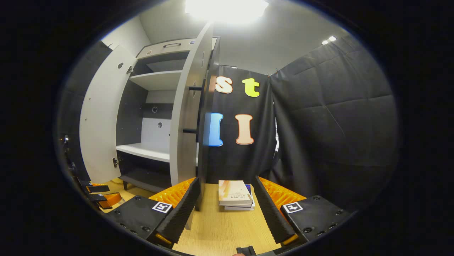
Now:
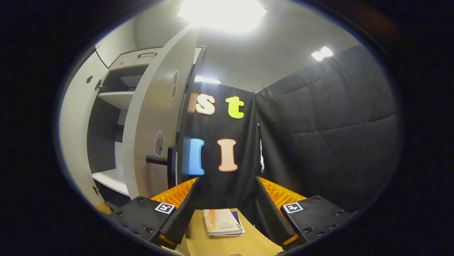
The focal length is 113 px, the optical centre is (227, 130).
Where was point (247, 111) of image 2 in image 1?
[262, 91]
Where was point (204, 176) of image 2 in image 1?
[222, 147]
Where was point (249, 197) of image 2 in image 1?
[264, 171]
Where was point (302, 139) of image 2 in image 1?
[311, 113]
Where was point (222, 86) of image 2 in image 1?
[239, 70]
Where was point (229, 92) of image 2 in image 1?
[245, 75]
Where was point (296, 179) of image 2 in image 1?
[306, 152]
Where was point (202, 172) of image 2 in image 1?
[220, 143]
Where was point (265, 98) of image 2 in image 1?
[278, 79]
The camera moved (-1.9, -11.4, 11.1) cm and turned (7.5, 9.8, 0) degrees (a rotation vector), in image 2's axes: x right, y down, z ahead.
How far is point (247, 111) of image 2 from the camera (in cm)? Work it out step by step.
Match in image 1: (262, 91)
Lens distortion: too large to triangulate
Depth by eye ~ 115.8 cm
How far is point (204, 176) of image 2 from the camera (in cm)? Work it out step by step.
Match in image 1: (222, 147)
Lens distortion: too large to triangulate
Depth by eye ~ 82.0 cm
